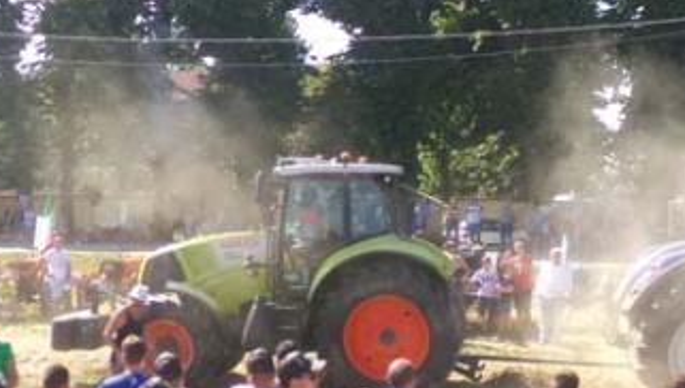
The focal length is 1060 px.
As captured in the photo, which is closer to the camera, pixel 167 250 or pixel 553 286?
pixel 167 250

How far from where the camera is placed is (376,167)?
1080 cm

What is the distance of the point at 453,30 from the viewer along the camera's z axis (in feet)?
87.2

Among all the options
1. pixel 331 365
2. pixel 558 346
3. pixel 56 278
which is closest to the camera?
pixel 331 365

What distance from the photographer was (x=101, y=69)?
2784cm

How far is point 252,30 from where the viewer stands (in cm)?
2690

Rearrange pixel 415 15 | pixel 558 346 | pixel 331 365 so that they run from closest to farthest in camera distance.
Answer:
pixel 331 365
pixel 558 346
pixel 415 15

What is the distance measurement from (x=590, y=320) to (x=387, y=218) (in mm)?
7666

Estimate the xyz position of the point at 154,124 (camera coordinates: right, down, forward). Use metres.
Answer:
(-4.99, -1.81, 28.36)

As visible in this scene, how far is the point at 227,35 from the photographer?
1060 inches

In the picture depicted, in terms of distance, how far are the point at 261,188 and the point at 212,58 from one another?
16936mm

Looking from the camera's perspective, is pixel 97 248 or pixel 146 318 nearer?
pixel 146 318

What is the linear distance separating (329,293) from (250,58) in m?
17.1

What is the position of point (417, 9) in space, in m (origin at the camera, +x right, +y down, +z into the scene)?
(1.78, -4.39, 26.26)

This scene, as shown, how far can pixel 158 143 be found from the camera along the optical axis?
2844 cm

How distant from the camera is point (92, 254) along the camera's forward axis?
2408cm

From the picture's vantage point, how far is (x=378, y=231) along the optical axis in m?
10.9

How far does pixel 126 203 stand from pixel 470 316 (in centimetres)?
2133

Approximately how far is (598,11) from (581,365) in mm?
15059

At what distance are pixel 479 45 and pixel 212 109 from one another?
6.92 metres

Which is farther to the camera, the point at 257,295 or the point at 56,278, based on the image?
the point at 56,278

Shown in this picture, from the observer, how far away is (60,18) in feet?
91.7

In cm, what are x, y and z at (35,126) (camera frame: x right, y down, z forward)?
(-868, -187, 3008)
